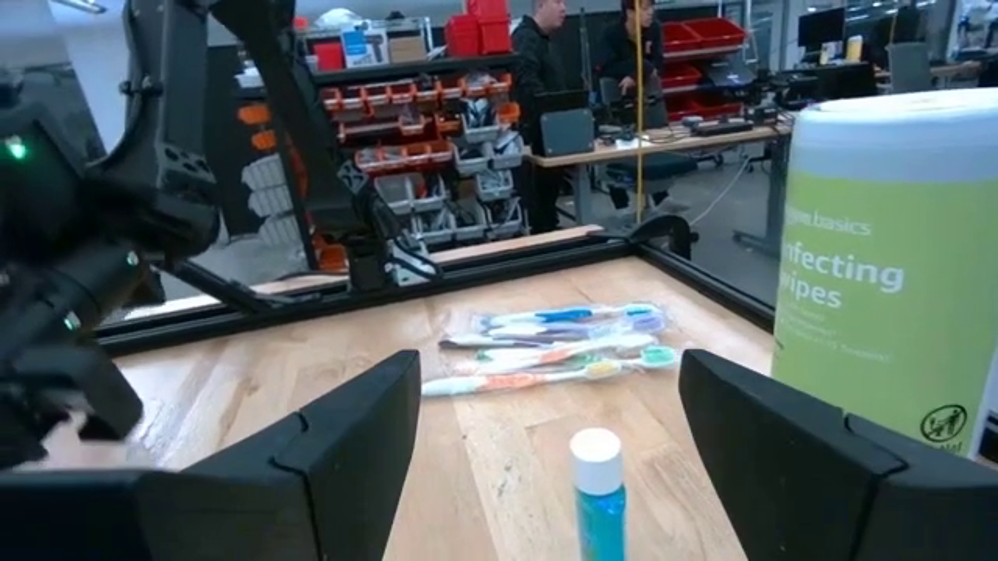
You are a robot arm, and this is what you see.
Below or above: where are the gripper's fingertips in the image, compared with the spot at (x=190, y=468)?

Above.

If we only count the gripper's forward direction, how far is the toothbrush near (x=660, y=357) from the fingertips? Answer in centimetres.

29.1 centimetres.

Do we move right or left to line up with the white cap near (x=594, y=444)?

Right.

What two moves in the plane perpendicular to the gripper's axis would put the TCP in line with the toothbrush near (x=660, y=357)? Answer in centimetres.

Right by 12.9 centimetres, then down by 15.7 centimetres.

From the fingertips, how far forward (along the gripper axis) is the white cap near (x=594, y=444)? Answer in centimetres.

9.1 centimetres.

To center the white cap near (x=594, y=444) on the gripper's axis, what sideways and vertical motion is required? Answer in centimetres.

Right by 3.3 centimetres, then down by 9.1 centimetres.

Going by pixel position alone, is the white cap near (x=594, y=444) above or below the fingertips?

Below.

